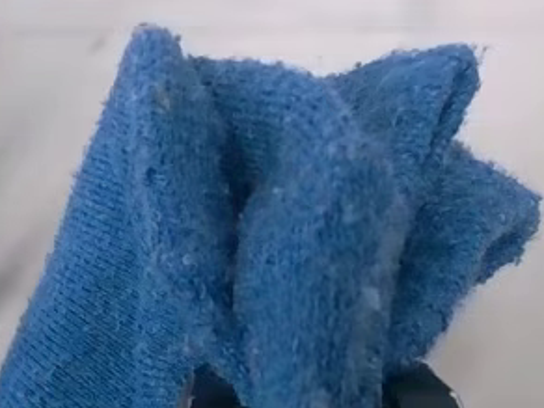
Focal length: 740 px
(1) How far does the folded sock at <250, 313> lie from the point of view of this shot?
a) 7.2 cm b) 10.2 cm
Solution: a)
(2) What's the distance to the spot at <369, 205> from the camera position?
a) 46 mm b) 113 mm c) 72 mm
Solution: c)
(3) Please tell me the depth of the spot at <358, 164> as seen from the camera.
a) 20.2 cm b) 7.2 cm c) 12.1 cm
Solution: b)
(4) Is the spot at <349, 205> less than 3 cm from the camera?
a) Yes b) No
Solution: b)
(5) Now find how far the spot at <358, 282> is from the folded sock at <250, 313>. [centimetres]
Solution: 1.1 cm
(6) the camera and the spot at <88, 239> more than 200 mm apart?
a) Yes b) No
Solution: b)
